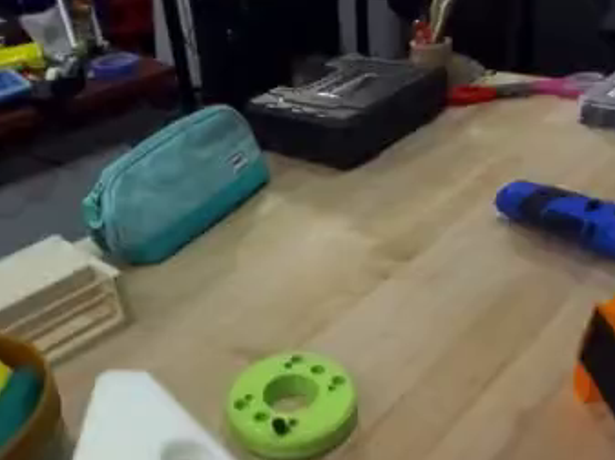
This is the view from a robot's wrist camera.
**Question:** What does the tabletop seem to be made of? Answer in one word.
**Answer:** Wood

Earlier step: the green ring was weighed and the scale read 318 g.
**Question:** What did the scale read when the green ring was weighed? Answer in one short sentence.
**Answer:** The scale read 318 g.

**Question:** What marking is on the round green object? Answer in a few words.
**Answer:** Small holes around a larger central hole

**Question:** Find the true width of the teal pouch at (x=179, y=181). Give it in cm. Use a full sentence.
**Answer:** The span of the teal pouch at (x=179, y=181) from edge to edge is 10.8 cm.

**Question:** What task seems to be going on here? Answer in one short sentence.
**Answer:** The gripper seems to be handling or sorting items on a cluttered table, though the exact task isn't clear.

**Question:** What distance is there between the teal pouch at (x=179, y=181) and the bright green disc at (x=291, y=404) (cm)? Use a full sentence.
**Answer:** The real-world distance between the teal pouch at (x=179, y=181) and the bright green disc at (x=291, y=404) is approximately 29.9 cm.

